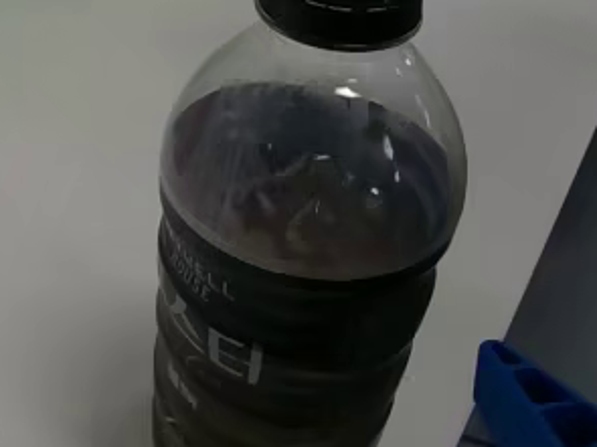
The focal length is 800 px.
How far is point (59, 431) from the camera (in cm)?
25.4
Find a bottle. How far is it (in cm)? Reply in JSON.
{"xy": [308, 199], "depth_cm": 15.6}
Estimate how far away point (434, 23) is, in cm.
47.6
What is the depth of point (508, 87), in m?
0.424
